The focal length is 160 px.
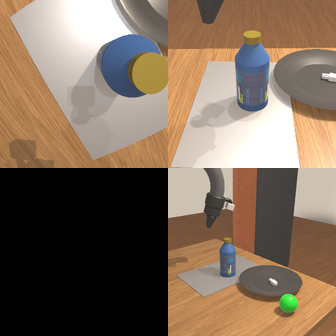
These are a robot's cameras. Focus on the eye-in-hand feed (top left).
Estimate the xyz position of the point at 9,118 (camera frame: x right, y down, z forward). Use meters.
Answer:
(-0.150, 0.065, 0.281)

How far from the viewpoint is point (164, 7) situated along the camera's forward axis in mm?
222

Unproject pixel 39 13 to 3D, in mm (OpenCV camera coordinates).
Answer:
(-72, -120, 236)

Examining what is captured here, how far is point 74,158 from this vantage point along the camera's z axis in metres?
0.296

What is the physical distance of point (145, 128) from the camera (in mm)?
273

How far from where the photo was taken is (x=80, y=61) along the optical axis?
9.90 inches

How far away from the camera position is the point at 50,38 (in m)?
0.245

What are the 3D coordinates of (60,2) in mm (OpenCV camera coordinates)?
(-39, -136, 231)

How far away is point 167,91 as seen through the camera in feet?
0.841

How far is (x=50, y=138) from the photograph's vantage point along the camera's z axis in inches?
11.30

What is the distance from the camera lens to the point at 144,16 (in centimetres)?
21.9

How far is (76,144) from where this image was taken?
0.288m
